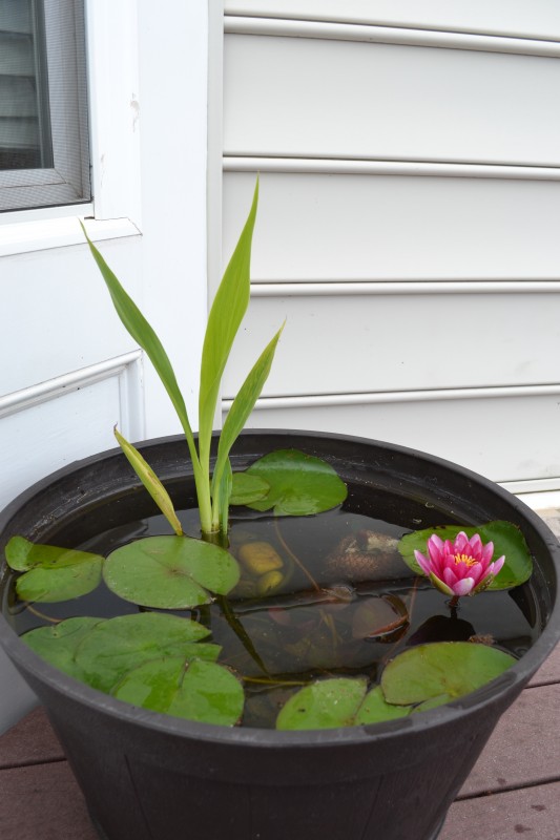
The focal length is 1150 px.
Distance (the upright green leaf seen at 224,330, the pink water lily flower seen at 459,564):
0.27 meters
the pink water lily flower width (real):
0.07 meters
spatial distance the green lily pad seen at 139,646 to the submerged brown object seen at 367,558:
0.24 meters
